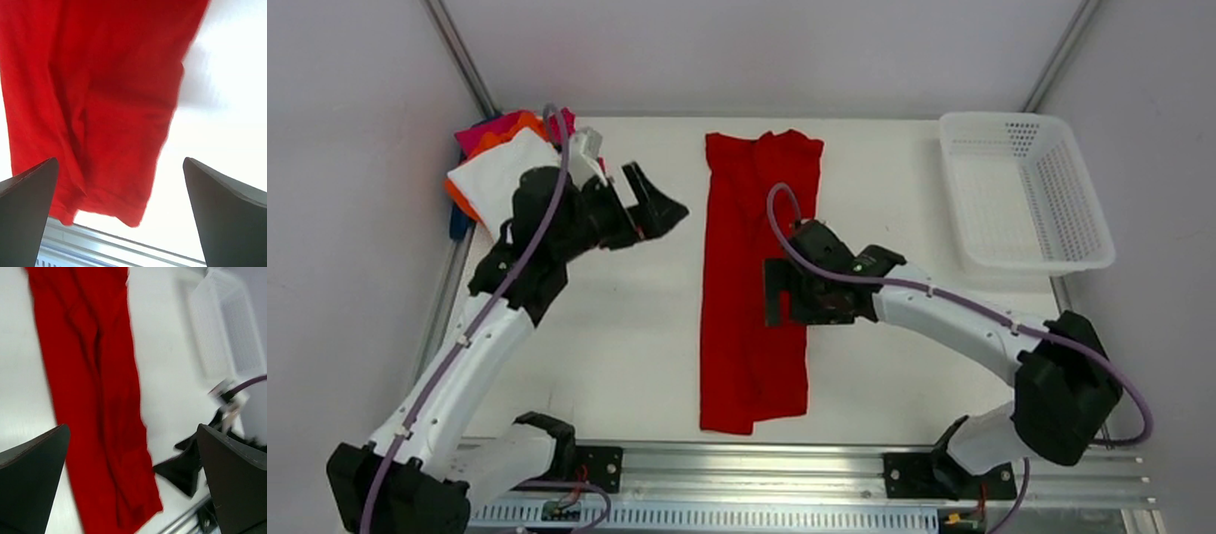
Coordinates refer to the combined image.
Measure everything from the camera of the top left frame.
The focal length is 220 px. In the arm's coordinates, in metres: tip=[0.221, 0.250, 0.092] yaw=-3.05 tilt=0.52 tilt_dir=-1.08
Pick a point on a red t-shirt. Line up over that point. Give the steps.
Red t-shirt: pixel (92, 100)
Going straight down, the gripper lands at: (137, 121)
Offset right in the image ≈ -0.047 m
Offset up in the image ≈ 0.020 m
Image right, in the arm's axes = (cos(yaw), sin(yaw)) = (cos(-3.05), sin(-3.05)) = (-0.996, -0.091)
Image up, in the arm's axes = (-sin(yaw), cos(yaw)) = (0.091, -0.996)
Move = offset right × image right + offset up × image up = -0.047 × (-0.996, -0.091) + 0.020 × (0.091, -0.996) = (0.049, -0.016) m
New position = tip + move = (0.221, 0.250) + (0.049, -0.016) = (0.270, 0.234) m
Length of the move = √(0.049² + (-0.016)²) = 0.052 m
Already lined up (within 0.02 m)? 0.052 ≥ 0.02, so no
